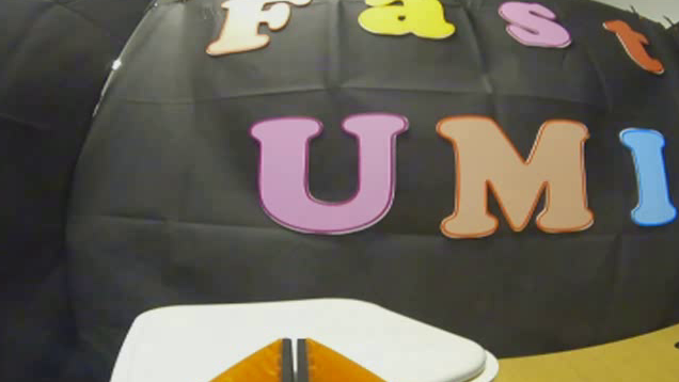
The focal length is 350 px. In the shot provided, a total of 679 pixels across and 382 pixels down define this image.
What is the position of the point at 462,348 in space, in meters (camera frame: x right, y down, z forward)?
(0.076, 0.104, 0.170)

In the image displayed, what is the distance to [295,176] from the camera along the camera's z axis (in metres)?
0.669

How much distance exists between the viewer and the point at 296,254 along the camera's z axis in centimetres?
66.0

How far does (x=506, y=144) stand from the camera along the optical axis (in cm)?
59.5

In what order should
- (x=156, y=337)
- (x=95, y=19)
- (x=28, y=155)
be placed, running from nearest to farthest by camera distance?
(x=156, y=337) → (x=28, y=155) → (x=95, y=19)

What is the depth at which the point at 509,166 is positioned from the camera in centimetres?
59.3

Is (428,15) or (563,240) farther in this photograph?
(428,15)

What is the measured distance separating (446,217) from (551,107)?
35.3 centimetres

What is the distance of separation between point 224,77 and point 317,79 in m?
0.229

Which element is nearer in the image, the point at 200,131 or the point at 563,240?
the point at 563,240

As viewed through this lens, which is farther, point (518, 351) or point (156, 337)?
point (518, 351)

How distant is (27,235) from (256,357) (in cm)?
74.2

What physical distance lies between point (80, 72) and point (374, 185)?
0.772 meters

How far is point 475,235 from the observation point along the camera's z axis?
1.982 ft

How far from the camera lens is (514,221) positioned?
590mm

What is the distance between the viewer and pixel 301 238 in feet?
2.172

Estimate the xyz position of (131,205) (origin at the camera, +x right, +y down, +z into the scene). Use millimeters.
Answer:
(-477, 35, 672)

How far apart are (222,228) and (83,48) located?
64.5 cm

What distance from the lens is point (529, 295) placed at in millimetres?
580

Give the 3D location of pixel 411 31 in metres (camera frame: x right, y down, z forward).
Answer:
(0.176, -0.415, 0.687)

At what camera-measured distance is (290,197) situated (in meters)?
0.669

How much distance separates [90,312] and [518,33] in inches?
51.38

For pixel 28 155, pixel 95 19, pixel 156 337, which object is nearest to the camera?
pixel 156 337
